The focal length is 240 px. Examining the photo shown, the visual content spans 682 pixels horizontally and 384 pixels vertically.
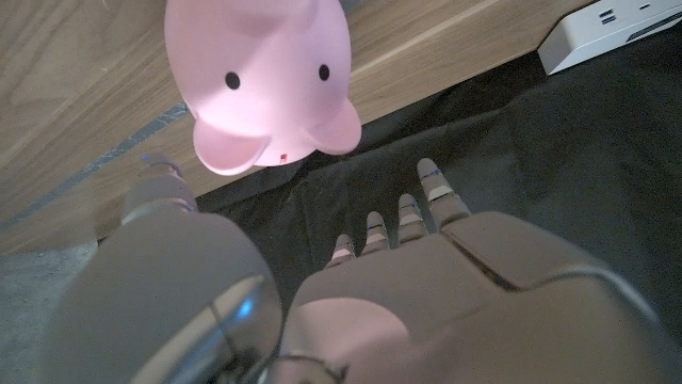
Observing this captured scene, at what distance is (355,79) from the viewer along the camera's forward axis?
319mm

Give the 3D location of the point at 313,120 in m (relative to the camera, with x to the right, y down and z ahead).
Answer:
(-0.013, -0.043, 0.142)

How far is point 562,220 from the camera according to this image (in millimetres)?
350

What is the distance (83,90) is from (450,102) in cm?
49.2

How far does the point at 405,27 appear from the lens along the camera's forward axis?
254 millimetres

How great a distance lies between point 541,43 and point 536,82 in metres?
0.05

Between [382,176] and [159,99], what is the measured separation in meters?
0.35

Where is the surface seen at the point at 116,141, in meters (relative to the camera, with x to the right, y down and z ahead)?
(-0.275, -0.066, 0.298)

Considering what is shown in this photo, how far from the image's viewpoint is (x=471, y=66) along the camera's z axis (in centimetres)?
37.6

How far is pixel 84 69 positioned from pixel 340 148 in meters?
0.23

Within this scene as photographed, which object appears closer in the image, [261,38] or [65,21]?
[261,38]

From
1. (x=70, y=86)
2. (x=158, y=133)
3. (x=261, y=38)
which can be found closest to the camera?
(x=261, y=38)

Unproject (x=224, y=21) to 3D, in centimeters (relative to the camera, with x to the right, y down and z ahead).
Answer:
(-5.2, -7.6, 11.0)

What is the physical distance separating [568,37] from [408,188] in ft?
0.90

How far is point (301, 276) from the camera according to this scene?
0.52 meters

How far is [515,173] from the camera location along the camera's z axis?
0.37 m

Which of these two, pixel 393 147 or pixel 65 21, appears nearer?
pixel 65 21

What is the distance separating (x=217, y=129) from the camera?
13.4cm

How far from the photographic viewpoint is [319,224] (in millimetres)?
506

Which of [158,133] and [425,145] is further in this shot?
[425,145]

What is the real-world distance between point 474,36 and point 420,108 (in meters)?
0.15

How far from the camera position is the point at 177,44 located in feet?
0.40

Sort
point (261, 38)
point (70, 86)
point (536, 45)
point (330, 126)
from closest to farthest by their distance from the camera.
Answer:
point (261, 38) < point (330, 126) < point (70, 86) < point (536, 45)
